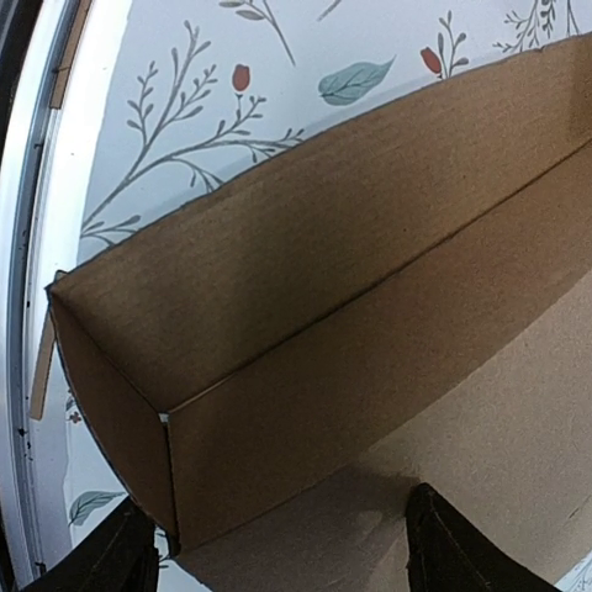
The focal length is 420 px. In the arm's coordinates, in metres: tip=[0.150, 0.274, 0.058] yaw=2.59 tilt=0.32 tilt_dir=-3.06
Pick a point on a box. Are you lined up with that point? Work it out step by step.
Box: pixel (423, 296)
Spot straight below the gripper: (280, 510)
Gap right in the picture ≈ 0.053 m
Gap up in the picture ≈ 0.043 m
Picture right, in the arm's axes = (cos(yaw), sin(yaw)) = (cos(2.59), sin(2.59)) = (-0.852, 0.524)
Picture up, in the arm's axes = (-sin(yaw), cos(yaw)) = (-0.524, -0.852)
Move = gap right · picture right + gap up · picture up = 0.053 · (-0.852, 0.524) + 0.043 · (-0.524, -0.852) = (-0.068, -0.009) m
Goal = tip + move = (0.150, 0.274) + (-0.068, -0.009) = (0.082, 0.265) m
Length of the move = √((-0.068)² + (-0.009)²) = 0.069 m
Lined up (within 0.02 m)? 0.069 ≥ 0.02, so no
